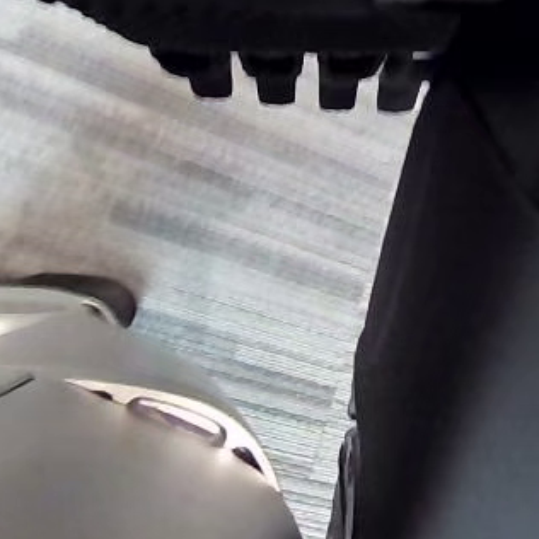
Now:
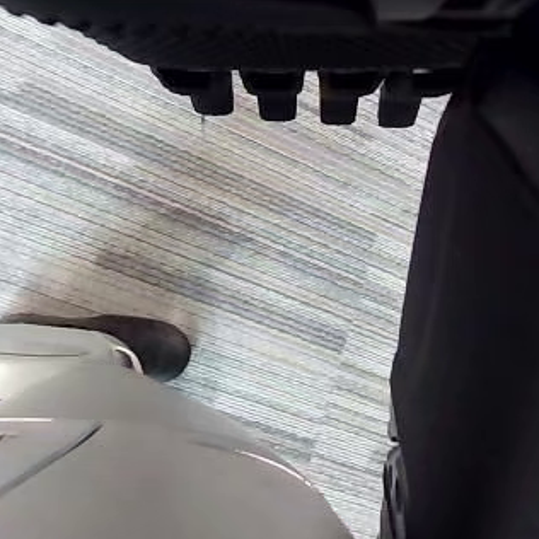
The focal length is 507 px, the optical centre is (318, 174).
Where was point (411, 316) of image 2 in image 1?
on the gripper
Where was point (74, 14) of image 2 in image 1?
on the gripper
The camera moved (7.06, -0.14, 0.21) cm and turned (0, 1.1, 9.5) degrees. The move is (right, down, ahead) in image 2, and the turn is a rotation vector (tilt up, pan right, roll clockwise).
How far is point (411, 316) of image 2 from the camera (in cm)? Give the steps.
Same point in image 1: it moves with the camera, so can't triangulate
Estimated depth ≈ 6.3 cm
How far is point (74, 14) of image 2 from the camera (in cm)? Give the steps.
Same point in image 1: it moves with the camera, so can't triangulate
Estimated depth ≈ 5.9 cm
